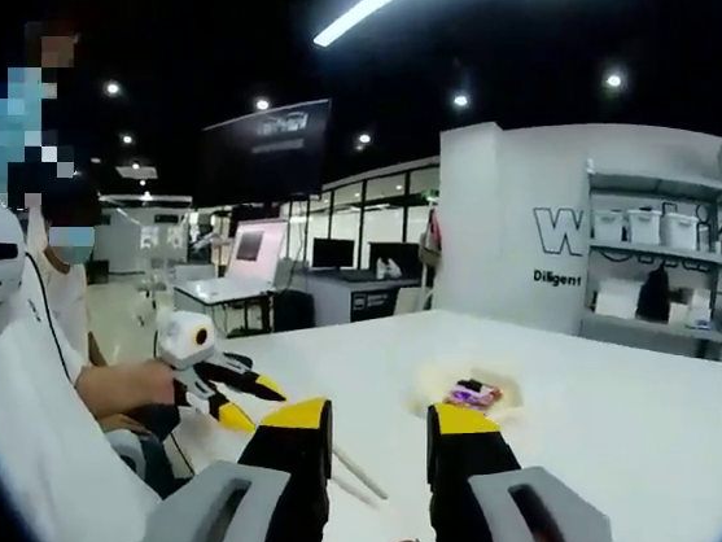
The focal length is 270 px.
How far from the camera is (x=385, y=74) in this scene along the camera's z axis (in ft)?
7.720

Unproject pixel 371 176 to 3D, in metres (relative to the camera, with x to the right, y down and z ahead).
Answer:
(0.187, -1.810, 5.066)

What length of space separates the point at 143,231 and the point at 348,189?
4186mm

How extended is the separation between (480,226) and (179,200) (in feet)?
16.824

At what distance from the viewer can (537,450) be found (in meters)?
0.277

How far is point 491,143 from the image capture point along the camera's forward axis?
2.578m

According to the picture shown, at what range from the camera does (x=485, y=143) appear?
263.4 cm

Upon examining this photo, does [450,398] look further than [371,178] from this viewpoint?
No

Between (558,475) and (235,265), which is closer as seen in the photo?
(558,475)

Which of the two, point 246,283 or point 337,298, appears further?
point 337,298

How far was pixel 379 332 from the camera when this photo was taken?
92.6 centimetres

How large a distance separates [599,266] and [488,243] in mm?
1245

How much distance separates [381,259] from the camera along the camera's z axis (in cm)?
296.3

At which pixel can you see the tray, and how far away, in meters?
[511, 411], 0.352 meters

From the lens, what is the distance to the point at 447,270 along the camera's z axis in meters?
2.990

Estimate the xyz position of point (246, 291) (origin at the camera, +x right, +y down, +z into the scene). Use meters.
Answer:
(-0.362, 0.061, 0.816)

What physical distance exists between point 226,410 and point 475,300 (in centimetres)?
285.4

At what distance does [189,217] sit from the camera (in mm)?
4343
